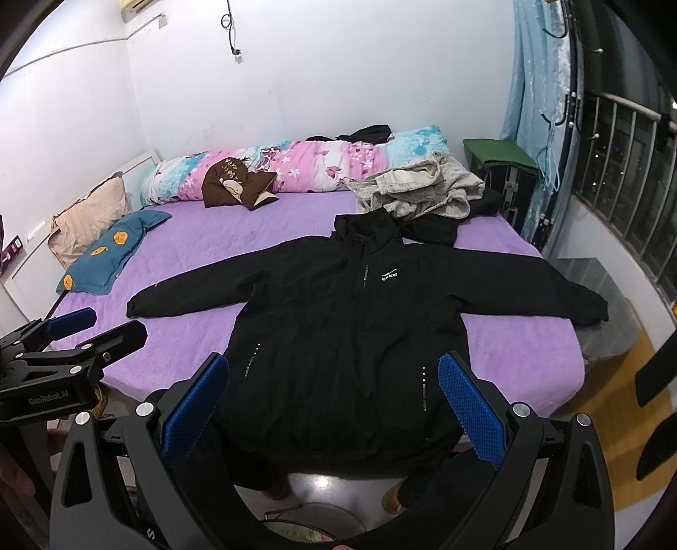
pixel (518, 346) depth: 49 centimetres.
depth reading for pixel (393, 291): 65 centimetres.
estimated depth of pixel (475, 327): 56 centimetres.
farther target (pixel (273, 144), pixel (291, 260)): Pixel (273, 144).
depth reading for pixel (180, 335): 65 centimetres.
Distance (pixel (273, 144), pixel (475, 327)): 140 centimetres.
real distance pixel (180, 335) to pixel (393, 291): 60 centimetres.
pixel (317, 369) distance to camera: 55 centimetres.
